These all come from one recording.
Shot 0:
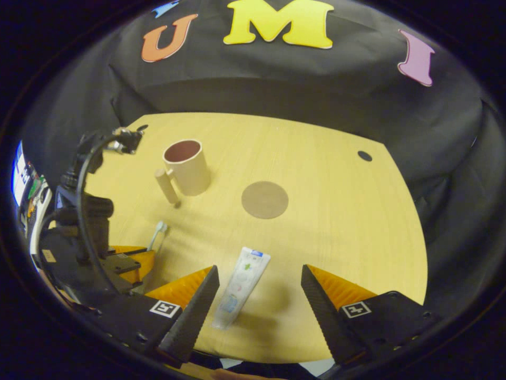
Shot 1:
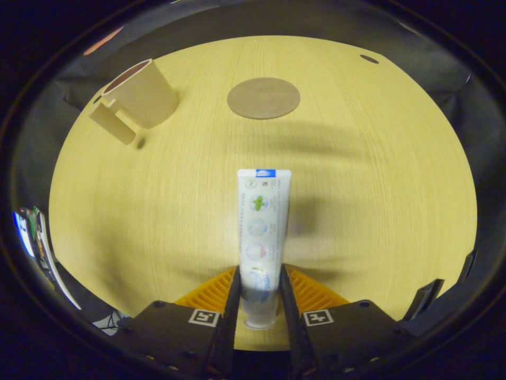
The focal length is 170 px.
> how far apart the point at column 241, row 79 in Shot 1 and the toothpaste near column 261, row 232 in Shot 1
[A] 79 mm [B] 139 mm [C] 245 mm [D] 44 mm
C
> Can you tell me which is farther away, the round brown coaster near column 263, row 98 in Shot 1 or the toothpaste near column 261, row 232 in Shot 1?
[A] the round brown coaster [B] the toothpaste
A
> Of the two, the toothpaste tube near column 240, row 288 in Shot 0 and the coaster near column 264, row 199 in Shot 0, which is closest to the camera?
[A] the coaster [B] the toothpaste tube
B
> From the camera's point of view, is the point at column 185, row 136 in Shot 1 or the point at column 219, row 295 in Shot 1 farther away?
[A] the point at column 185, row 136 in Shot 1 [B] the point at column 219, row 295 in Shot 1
A
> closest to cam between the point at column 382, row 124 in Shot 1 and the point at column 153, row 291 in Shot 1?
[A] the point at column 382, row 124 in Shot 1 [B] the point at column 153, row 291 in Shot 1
B
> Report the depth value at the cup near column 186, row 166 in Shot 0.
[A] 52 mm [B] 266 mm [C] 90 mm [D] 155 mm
B
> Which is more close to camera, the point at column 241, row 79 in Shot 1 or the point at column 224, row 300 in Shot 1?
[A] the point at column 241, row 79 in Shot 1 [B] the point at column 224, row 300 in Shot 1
B
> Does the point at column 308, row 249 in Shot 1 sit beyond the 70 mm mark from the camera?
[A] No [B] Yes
B
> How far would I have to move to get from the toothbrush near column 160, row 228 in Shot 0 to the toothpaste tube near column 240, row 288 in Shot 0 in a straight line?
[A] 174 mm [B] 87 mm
A
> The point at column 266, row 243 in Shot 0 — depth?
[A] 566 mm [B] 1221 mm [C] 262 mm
C
